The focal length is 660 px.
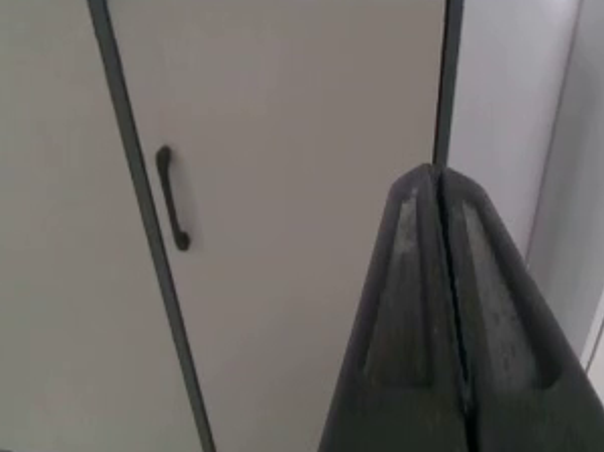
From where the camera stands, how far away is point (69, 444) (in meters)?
0.85

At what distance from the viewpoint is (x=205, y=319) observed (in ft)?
2.19

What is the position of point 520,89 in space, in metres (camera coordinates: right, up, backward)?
(0.249, 0.156, -0.750)

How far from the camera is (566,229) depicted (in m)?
0.70

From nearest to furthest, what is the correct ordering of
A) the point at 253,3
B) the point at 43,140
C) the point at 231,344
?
the point at 253,3 → the point at 43,140 → the point at 231,344

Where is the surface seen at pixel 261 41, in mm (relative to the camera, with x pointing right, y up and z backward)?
(-28, 128, -473)

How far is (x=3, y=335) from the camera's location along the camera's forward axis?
0.73m

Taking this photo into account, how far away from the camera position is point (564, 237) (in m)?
0.71

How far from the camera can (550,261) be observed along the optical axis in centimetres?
76.5

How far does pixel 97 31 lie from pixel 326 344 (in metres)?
0.35

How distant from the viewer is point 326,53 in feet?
1.54

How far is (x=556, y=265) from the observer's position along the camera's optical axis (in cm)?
74.3

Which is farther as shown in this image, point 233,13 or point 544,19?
point 544,19

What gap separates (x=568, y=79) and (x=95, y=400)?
2.070ft

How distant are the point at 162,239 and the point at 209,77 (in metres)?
0.17

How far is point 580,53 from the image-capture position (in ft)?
2.18

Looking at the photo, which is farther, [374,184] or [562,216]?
[562,216]

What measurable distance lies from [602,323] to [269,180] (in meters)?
0.34

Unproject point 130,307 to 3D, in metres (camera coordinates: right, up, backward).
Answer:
(-0.162, -0.078, -0.671)

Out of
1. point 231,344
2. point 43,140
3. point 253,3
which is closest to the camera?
point 253,3

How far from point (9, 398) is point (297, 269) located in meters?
0.41

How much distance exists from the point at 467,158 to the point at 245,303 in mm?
347

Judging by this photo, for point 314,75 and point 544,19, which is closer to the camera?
point 314,75
